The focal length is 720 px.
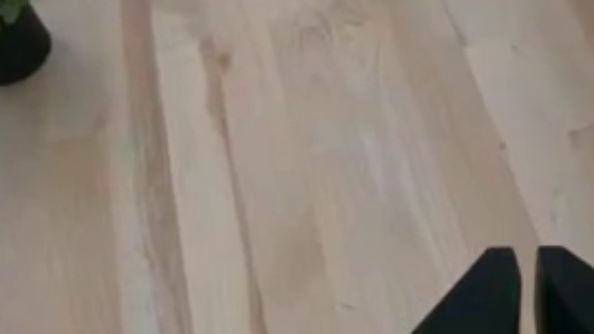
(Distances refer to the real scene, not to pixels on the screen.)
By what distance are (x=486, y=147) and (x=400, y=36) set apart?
12.4 centimetres

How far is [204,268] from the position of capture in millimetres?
516

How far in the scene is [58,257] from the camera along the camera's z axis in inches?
21.75

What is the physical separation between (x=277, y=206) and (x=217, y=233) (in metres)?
0.04

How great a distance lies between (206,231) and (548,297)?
1.485 ft

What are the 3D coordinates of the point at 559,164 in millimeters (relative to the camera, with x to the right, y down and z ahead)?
(184, -1, 476)

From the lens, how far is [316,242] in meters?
0.50

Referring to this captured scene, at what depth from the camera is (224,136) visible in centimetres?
56.4

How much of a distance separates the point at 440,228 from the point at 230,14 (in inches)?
10.57

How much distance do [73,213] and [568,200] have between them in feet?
1.17

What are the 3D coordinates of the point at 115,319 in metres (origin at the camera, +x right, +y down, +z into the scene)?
(-0.116, 0.102, 0.516)

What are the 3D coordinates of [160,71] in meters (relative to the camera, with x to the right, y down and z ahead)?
(-0.106, -0.077, 0.611)

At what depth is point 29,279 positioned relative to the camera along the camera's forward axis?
55.0cm

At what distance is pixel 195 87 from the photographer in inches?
23.39

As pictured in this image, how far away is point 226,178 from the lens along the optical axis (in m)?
0.55

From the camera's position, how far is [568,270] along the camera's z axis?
0.09 meters

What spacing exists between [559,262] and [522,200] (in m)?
0.40

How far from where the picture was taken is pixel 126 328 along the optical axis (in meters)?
0.51
